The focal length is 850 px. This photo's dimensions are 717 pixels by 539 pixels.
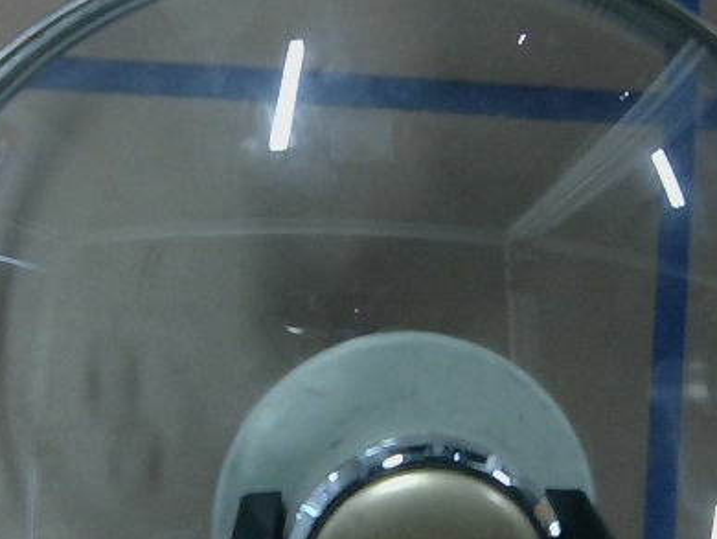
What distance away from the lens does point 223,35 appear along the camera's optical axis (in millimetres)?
251

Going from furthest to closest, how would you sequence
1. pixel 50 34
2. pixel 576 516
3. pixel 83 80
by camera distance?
pixel 83 80 → pixel 50 34 → pixel 576 516

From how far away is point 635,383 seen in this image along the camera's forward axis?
0.267 meters

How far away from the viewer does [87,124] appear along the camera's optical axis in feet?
0.820

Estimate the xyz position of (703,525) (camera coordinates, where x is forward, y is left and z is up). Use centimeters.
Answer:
(27.1, -10.8, -8.0)

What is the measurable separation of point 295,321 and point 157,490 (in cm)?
6.6

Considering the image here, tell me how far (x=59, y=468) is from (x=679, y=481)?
19.0cm

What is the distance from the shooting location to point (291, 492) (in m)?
0.155

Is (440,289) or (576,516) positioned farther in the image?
(440,289)

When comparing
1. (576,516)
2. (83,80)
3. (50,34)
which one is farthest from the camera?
(83,80)

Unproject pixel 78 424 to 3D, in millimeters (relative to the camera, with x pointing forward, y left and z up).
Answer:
(255, 84, -46)

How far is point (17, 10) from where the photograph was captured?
9.59 inches

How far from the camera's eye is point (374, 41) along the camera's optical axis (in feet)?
0.832

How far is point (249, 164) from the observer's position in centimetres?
25.5

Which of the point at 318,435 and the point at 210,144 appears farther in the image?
the point at 210,144

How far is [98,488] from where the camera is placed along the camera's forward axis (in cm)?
25.7

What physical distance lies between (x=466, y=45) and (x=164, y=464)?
0.156 meters

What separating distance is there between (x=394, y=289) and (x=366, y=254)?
1.3 centimetres

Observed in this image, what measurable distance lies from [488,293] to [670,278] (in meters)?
0.057

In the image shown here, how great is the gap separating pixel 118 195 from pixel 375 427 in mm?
132

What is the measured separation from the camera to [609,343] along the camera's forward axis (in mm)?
265

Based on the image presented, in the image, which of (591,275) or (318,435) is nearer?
(318,435)

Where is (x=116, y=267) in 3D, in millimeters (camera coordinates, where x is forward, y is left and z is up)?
(254, 72, 1)
